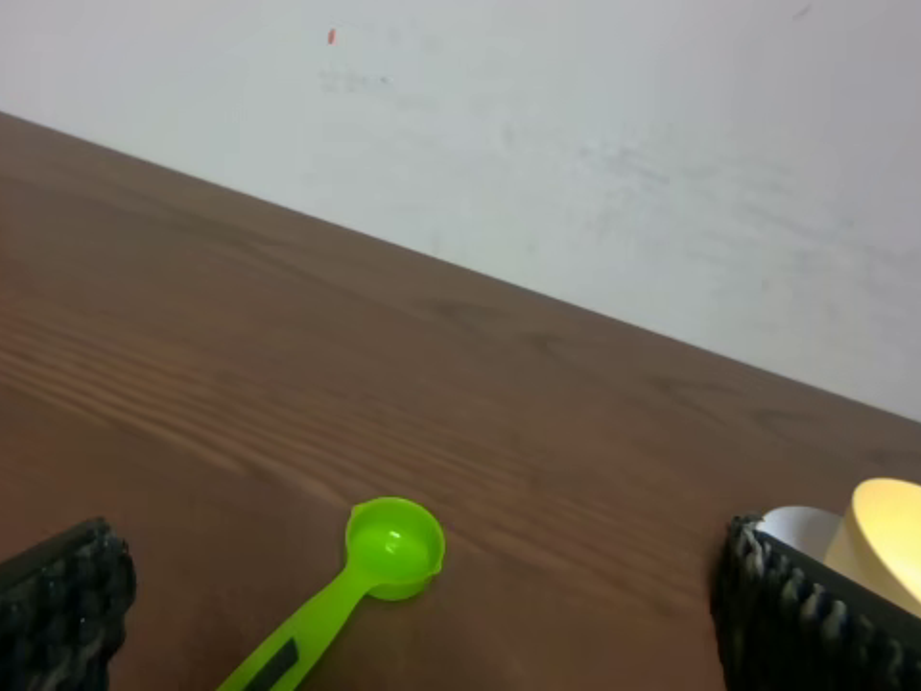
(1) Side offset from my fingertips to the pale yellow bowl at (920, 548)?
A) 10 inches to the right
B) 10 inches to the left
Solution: A) 10 inches to the right
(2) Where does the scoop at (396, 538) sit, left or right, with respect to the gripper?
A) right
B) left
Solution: B) left
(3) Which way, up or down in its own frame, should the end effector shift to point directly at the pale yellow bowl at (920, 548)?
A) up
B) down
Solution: B) down
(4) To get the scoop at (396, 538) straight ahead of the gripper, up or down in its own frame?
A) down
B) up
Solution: A) down
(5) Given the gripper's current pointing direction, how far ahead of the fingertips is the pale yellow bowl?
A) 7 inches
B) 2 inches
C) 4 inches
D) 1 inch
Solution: A) 7 inches
